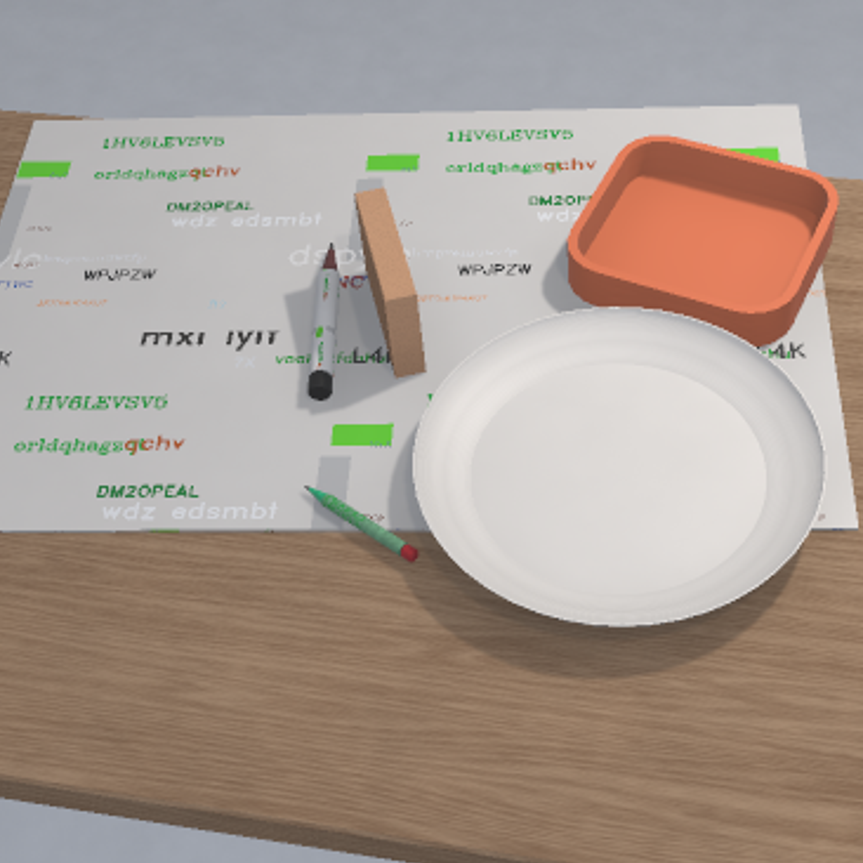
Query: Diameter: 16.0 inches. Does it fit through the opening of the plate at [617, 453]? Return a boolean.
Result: false
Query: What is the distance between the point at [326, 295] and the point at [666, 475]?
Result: approximately 10.3 inches
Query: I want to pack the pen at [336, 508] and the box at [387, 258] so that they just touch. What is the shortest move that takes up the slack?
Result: approximately 4.0 inches
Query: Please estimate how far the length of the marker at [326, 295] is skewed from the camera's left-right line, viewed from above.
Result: approximately 89°
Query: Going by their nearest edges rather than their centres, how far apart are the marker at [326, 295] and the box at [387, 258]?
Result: approximately 0.7 inches
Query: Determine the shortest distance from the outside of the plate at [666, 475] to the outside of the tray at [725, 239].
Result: approximately 0.3 inches
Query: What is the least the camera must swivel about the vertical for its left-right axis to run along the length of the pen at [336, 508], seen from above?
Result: approximately 40°
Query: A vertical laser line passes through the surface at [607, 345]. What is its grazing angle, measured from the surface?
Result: approximately 68°
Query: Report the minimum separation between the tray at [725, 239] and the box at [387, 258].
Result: approximately 4.3 inches
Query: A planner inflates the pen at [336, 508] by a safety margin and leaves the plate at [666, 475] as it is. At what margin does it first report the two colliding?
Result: approximately 0.7 inches
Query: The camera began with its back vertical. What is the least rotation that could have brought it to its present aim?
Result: approximately 49°
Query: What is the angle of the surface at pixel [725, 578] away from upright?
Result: approximately 68°
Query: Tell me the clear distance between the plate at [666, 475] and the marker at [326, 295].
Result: approximately 2.8 inches
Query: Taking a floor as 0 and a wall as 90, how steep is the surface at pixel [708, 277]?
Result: approximately 0°
